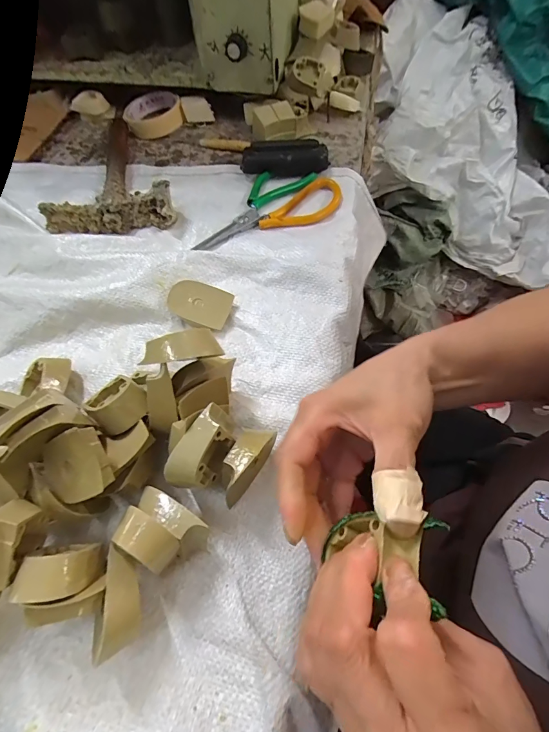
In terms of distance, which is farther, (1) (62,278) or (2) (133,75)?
(2) (133,75)

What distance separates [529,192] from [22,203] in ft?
3.683

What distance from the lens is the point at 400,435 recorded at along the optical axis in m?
0.184

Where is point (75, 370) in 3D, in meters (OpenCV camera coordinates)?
(-0.181, 0.004, 0.333)

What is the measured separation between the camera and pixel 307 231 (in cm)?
39.9

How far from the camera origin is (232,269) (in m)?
0.373

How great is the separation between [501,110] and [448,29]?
23.2 cm

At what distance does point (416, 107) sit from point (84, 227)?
0.791 metres

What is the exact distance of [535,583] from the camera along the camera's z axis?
0.196 m

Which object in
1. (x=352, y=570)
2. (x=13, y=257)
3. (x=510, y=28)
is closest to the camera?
(x=352, y=570)

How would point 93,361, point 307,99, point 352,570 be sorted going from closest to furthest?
point 352,570
point 93,361
point 307,99

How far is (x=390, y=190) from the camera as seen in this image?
865mm

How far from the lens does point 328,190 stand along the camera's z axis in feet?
1.448

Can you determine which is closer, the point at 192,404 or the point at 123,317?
the point at 192,404

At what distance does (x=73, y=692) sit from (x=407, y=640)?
0.707 ft

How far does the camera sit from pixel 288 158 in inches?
17.33

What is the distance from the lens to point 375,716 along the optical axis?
0.124 metres

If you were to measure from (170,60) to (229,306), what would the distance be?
0.447m

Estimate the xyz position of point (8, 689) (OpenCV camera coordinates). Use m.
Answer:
(-0.157, 0.191, 0.216)

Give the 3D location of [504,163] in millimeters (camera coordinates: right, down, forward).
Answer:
(609, -534, 967)

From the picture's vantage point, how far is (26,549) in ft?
0.738

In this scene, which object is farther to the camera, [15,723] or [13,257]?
[13,257]

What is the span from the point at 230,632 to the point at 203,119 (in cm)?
61.7
